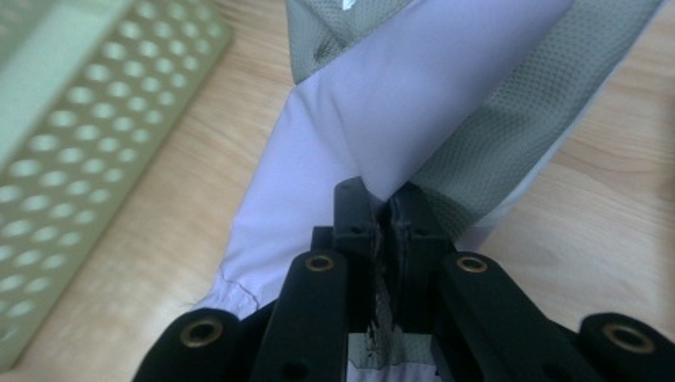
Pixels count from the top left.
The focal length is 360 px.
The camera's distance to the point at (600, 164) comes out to 19.0 cm.
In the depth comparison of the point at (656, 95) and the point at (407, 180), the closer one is the point at (407, 180).
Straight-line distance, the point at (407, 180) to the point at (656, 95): 18.5 cm.
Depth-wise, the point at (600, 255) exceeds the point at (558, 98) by 7.7 cm.
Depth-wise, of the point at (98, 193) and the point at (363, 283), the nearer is the point at (363, 283).
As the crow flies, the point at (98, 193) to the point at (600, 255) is 28.1 cm.
